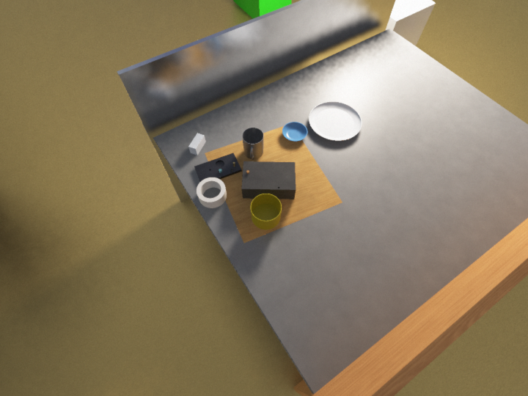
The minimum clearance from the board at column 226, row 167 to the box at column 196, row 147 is 5.7 cm.
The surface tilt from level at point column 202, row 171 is 0 deg.
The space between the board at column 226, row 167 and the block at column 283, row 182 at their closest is 1.1 cm.
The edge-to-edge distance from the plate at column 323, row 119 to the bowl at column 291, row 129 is 2.2 cm.
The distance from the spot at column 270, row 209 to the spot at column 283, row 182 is 11.3 cm.
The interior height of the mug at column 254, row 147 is 9.7 cm.
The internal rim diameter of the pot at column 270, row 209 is 10.6 cm.
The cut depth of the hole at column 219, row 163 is 0.7 cm.
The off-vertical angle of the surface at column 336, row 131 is 90 deg.
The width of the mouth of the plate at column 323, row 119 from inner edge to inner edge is 22.6 cm.
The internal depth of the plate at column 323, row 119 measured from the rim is 1.7 cm.
